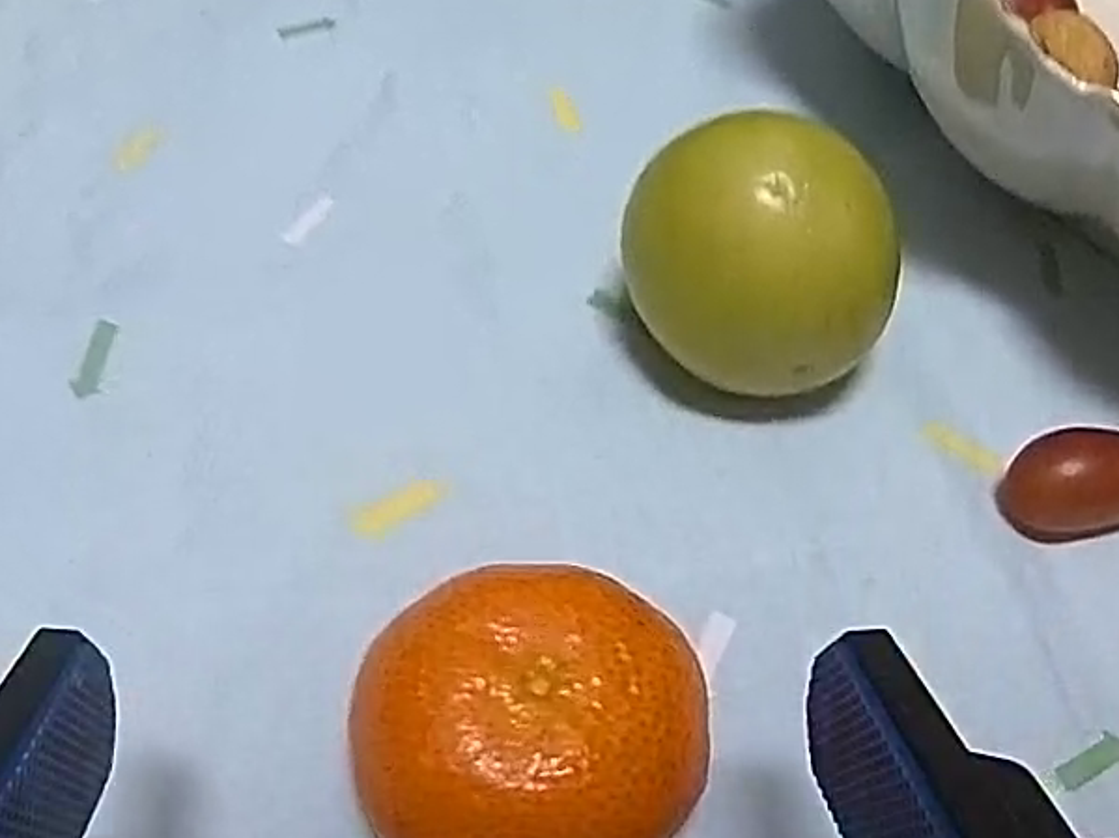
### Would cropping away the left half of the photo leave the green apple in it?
Yes

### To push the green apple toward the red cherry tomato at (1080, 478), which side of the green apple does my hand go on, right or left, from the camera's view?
Left

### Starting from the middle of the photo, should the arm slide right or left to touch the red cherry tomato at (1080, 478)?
Right

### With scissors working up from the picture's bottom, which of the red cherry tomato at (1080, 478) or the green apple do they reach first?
The red cherry tomato

